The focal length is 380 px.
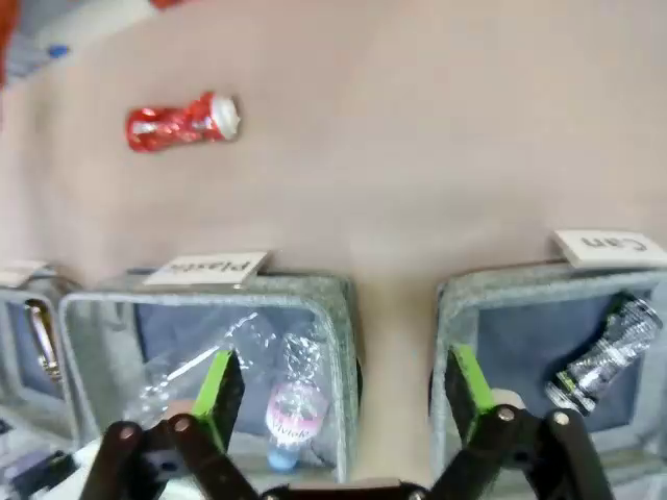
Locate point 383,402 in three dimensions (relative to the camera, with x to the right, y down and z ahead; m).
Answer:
(0.051, 0.150, 0.370)

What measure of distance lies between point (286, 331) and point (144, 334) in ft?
0.621

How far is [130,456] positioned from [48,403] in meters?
0.640

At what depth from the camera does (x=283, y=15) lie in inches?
14.15

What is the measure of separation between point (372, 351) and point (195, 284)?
182mm

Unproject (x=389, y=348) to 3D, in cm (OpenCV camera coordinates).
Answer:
(5.5, 9.0, 36.5)

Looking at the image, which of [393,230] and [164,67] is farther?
[164,67]

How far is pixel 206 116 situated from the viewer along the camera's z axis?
33.6cm

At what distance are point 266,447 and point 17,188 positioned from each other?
582 millimetres

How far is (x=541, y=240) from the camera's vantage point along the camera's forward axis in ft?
1.065

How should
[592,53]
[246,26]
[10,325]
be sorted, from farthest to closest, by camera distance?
1. [10,325]
2. [246,26]
3. [592,53]

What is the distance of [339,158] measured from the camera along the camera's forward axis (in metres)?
0.361

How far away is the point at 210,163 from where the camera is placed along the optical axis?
39.2cm

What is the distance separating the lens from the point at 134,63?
40.6 cm

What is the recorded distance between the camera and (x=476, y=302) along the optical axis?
0.258m

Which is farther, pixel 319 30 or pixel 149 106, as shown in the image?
pixel 149 106

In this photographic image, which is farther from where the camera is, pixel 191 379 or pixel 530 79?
pixel 191 379

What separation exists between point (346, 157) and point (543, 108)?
0.205 metres

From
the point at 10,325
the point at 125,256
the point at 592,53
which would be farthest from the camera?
the point at 10,325

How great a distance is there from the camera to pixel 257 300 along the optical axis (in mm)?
281

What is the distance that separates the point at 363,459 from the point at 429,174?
0.311 m

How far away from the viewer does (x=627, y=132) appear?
0.954 ft

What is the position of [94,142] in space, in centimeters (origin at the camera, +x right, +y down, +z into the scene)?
(-32.8, -15.7, 42.9)
